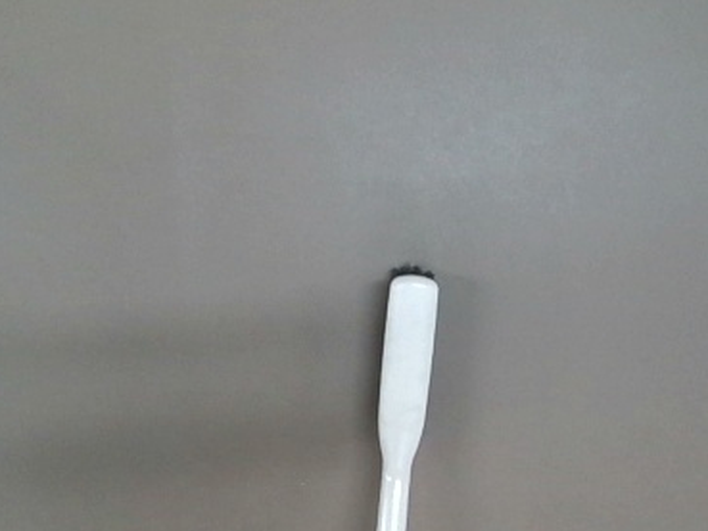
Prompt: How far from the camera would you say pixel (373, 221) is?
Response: ~62.4cm.

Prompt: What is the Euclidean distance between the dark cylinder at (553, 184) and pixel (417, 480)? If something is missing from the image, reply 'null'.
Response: null

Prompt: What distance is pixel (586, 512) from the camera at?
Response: ~63.9cm.

